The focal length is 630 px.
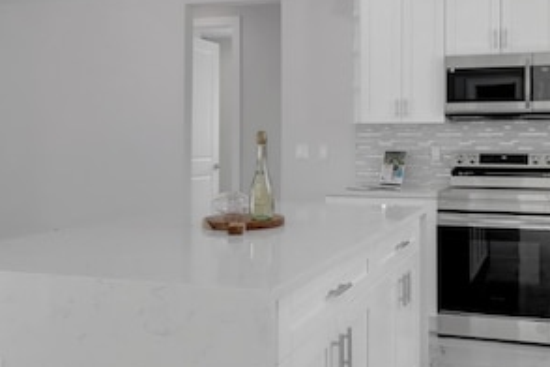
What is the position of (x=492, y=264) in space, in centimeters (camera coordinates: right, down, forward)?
(130, 49, 364)

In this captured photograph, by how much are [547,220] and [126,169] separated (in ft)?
11.3

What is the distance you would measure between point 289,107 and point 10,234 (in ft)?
9.34

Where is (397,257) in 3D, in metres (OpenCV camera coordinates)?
(0.48, 0.29, 2.41)

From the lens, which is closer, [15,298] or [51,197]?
[15,298]

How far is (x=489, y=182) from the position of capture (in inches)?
160

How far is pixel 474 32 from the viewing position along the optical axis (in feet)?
13.0

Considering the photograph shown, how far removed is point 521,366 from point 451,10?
225 cm

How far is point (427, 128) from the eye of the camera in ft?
14.5

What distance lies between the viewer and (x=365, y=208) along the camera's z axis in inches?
110

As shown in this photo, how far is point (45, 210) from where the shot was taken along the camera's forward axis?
586 centimetres

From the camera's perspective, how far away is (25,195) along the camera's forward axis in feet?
19.5

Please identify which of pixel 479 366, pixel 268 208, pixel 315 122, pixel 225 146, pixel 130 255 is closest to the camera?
pixel 130 255

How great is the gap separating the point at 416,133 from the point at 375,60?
623mm

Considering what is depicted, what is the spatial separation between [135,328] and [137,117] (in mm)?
4214

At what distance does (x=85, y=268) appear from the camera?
1.54 metres

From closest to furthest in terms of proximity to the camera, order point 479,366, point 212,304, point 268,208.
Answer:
point 212,304 → point 268,208 → point 479,366

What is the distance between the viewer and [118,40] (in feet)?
18.1

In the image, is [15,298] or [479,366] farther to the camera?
[479,366]

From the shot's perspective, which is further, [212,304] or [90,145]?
[90,145]

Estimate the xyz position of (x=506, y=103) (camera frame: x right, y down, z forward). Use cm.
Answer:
(147, -50, 387)

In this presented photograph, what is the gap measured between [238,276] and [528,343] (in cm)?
278

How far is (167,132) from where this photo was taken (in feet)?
17.5
